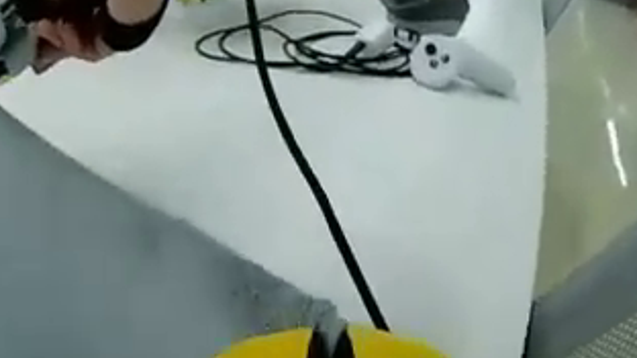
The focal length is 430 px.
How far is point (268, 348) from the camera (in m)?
0.094
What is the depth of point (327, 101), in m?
0.468
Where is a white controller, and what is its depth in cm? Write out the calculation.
Pixel: (446, 62)
Edge pixels: (410, 60), (504, 68)
Apparent span = sqrt((504 - 410)^2 + (68 - 60)^2) = 94 px
True span: about 12.0 cm
Distance from the camera = focal length * true span / apparent span = 430 * 12.0 / 94 = 54.9 cm
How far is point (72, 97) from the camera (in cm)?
41.9
